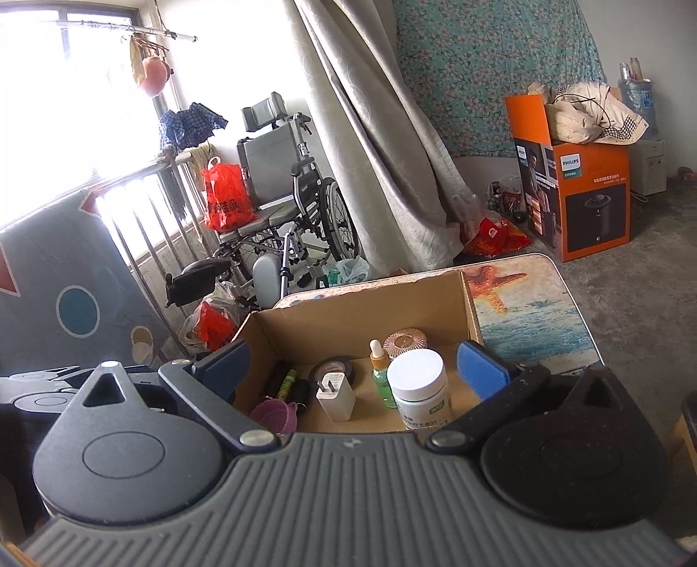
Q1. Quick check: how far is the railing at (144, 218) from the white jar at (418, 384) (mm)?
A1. 1780 mm

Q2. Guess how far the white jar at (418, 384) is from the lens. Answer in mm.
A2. 259 mm

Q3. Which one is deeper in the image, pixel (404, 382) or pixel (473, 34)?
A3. Pixel (473, 34)

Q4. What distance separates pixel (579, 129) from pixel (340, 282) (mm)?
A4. 1260 mm

